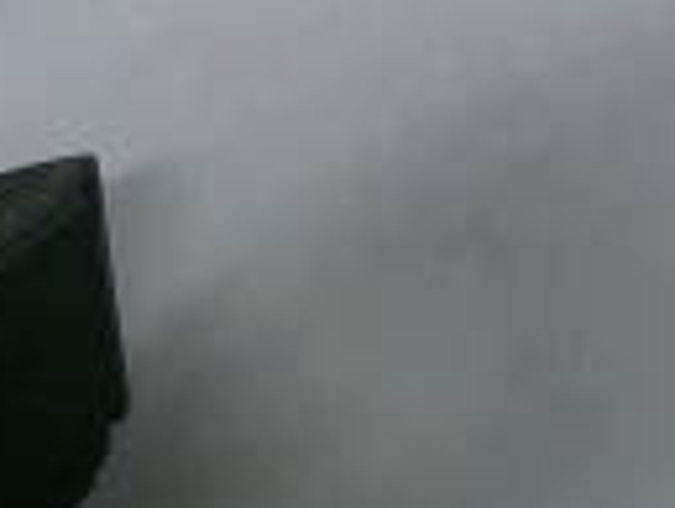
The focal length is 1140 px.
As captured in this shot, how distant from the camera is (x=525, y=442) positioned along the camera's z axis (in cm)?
12.7

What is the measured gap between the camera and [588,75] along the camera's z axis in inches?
5.39

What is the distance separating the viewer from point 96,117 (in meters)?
0.145

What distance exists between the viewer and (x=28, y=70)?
5.85 inches

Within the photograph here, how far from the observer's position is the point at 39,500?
0.298 feet

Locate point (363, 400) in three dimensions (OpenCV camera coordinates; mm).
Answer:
(4, 16, 131)

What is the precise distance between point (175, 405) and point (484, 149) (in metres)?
0.045

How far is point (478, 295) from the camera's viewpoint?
132 millimetres

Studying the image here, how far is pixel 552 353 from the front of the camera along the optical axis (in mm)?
129

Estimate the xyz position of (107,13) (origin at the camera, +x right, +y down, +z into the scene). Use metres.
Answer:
(-0.028, -0.031, 0.149)

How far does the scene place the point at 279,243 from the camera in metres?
0.137

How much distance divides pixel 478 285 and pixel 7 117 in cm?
6.1

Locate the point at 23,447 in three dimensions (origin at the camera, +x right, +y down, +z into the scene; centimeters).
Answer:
(-2.1, 1.3, 8.8)

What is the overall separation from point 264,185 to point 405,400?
0.031 metres

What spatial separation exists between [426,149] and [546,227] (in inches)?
0.69

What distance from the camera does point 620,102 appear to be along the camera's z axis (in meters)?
0.135
